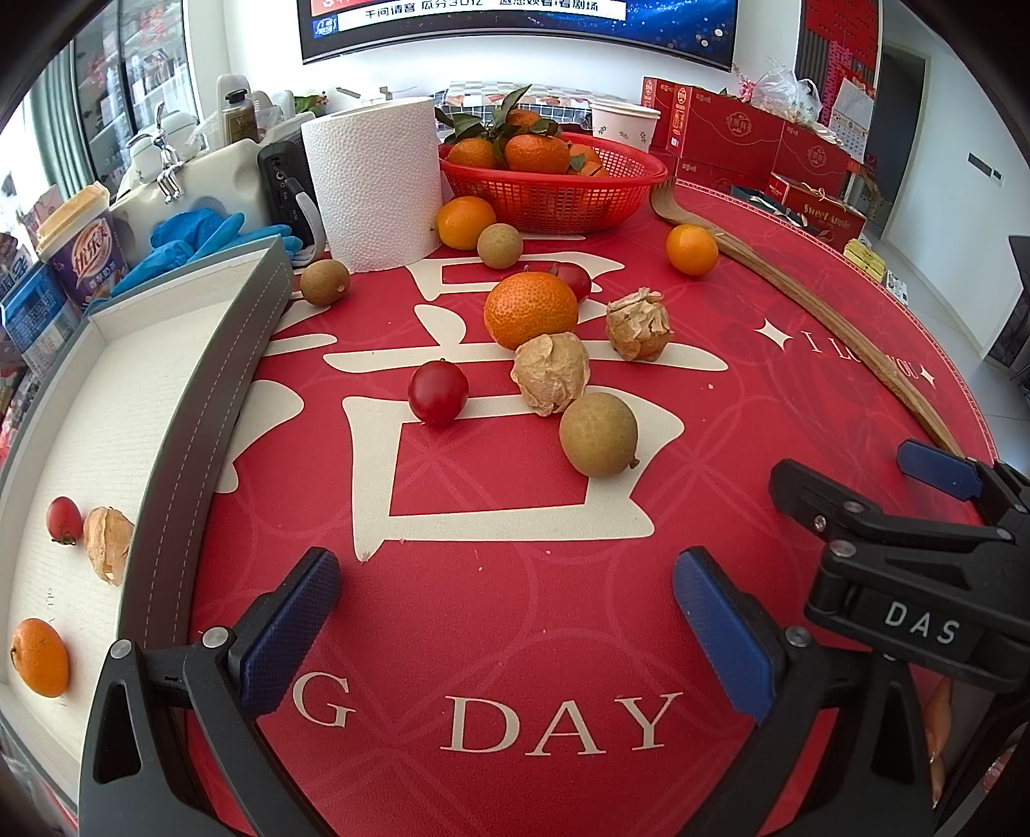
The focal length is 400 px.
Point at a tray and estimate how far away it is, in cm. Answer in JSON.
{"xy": [177, 379], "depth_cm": 15.9}
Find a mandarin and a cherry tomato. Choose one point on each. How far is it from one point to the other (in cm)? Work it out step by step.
Mandarin: pixel (527, 306), depth ≈ 13.9 cm
Cherry tomato: pixel (438, 391), depth ≈ 13.2 cm
Offset across the image ≈ 4.5 cm
Depth offset = 13.9 - 13.2 = 0.7 cm
Straight-line distance = √(offset across the image² + depth offset²) = √(4.5² + 0.7²) = 4.6 cm
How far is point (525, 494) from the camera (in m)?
0.128
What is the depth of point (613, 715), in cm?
8.6
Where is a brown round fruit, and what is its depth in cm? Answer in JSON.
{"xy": [323, 280], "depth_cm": 17.6}
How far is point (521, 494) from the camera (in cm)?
12.8
